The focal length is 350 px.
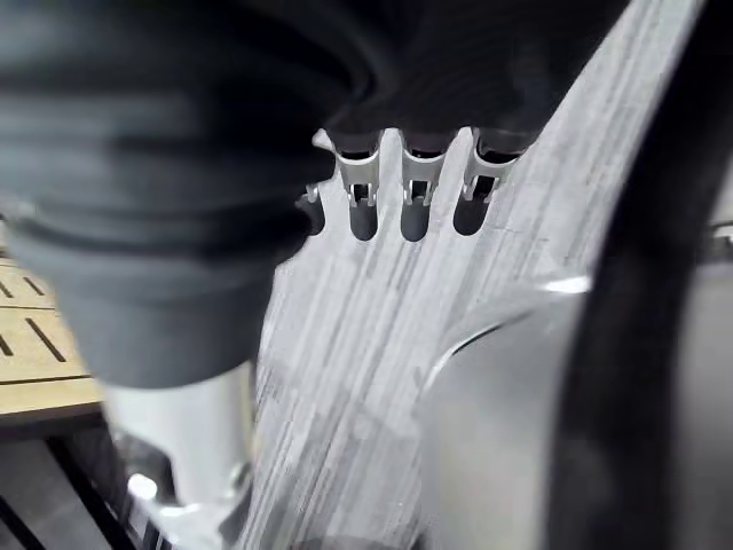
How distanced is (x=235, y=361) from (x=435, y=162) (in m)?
0.119

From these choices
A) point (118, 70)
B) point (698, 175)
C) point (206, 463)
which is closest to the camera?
point (118, 70)

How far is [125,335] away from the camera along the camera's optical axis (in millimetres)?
50

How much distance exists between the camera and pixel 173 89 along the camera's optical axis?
40 millimetres

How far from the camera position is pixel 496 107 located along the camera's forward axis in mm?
79

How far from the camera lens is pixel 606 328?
195 millimetres

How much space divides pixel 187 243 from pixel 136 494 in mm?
49

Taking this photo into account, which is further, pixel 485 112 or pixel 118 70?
pixel 485 112

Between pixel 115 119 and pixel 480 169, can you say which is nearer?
pixel 115 119

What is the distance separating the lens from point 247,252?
51 millimetres

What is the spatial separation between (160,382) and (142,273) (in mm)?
18

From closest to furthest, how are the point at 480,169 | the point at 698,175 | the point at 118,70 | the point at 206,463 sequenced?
1. the point at 118,70
2. the point at 206,463
3. the point at 480,169
4. the point at 698,175

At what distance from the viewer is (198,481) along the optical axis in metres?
0.061

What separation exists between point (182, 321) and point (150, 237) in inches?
0.51

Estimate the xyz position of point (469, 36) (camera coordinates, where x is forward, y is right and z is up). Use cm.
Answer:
(5.9, 1.9, 4.3)

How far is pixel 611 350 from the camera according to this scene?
0.568 feet

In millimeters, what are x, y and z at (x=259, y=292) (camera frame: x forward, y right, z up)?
(61, -17, -1)

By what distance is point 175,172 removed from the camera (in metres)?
0.042

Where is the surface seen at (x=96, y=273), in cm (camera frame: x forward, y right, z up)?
(4.7, -3.5, 0.2)

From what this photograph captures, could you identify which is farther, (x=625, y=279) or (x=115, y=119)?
(x=625, y=279)

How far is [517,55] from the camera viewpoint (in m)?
0.065

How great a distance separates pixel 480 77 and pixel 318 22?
0.036 m

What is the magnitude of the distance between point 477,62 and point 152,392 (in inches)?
3.18
